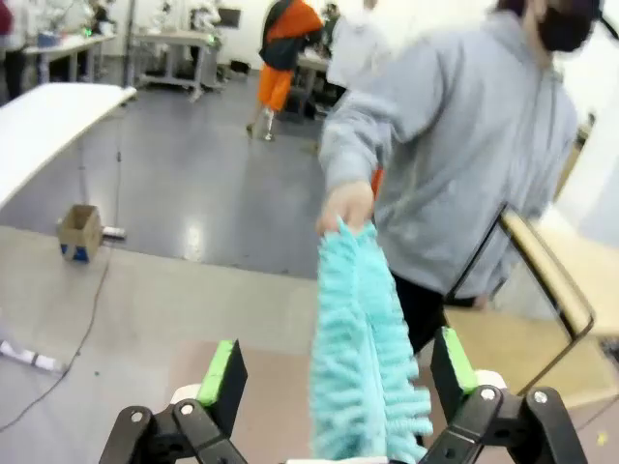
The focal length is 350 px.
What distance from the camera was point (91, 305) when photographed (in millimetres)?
1498

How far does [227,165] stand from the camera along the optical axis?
2955 mm

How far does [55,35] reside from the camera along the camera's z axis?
204.7 centimetres

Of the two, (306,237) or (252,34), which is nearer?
(306,237)

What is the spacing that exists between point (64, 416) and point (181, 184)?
1.902 meters

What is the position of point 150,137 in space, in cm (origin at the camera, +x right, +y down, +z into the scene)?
(-153.8, -96.6, 307.1)

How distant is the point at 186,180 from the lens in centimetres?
263.0

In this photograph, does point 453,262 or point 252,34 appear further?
point 252,34

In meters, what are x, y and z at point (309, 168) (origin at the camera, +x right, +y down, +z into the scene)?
(0.005, -0.648, 3.259)

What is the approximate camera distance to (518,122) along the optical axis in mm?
586

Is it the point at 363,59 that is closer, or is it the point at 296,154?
the point at 363,59

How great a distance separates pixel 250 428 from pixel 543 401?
0.460m

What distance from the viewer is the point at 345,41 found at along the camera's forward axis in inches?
112.49

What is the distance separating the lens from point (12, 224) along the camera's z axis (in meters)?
1.718

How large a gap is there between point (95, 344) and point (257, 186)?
179.3cm

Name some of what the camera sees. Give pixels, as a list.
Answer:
- duster [363,339]

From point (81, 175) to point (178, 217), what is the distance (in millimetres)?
741

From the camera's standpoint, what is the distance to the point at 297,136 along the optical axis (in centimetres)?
384.4
